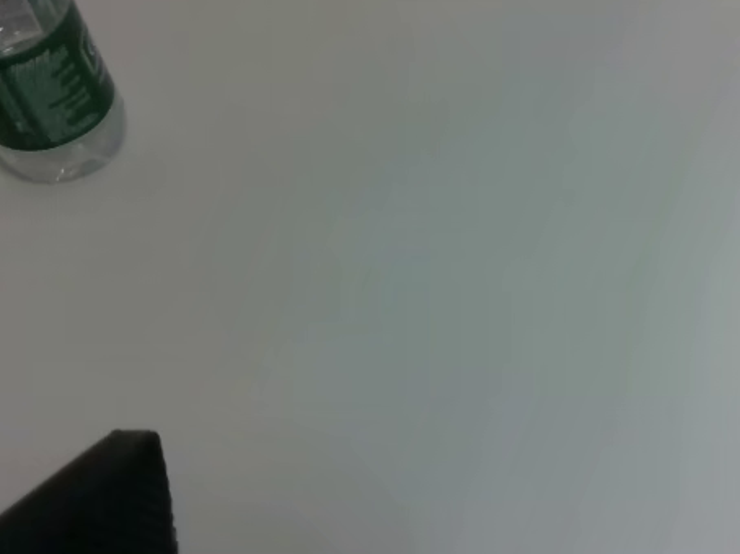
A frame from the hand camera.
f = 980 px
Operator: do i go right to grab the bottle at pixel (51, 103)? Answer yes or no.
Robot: No.
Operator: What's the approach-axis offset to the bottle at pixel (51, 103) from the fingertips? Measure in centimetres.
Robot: 25.2 centimetres.
